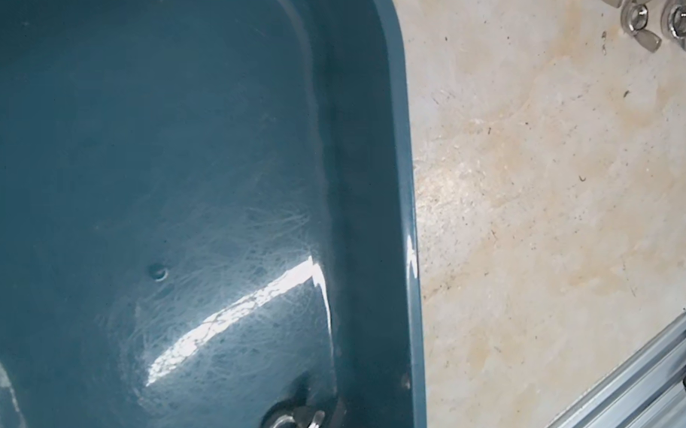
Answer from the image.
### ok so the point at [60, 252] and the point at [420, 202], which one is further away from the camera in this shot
The point at [420, 202].

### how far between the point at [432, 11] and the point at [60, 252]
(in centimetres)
Estimated: 16.6 cm.

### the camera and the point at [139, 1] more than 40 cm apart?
No.

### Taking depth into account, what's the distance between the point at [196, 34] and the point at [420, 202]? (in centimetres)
Estimated: 11.7 cm.

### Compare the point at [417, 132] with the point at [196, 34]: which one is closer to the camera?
The point at [196, 34].

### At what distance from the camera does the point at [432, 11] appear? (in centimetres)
It's about 21.0 cm away.

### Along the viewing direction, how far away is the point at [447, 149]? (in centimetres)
Roughly 23.3 cm.

